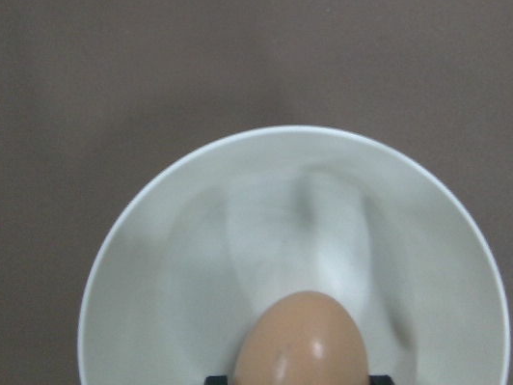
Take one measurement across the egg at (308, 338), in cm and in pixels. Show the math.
Actual size ≈ 4.0 cm
Opposite edges: (246, 338), (362, 338)
Size in pixels = 362 − 246 = 116 px
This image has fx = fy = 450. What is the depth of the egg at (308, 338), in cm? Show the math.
Distance = focal length × actual size ÷ size in pixels = 450 × 4.0 ÷ 116 = 15.5 cm
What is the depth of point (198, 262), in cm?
16.4
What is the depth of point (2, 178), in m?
0.167
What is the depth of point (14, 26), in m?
0.168
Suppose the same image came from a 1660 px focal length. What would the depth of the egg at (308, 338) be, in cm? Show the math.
Distance = focal length × actual size ÷ size in pixels = 1660 × 4.0 ÷ 116 = 57.2 cm
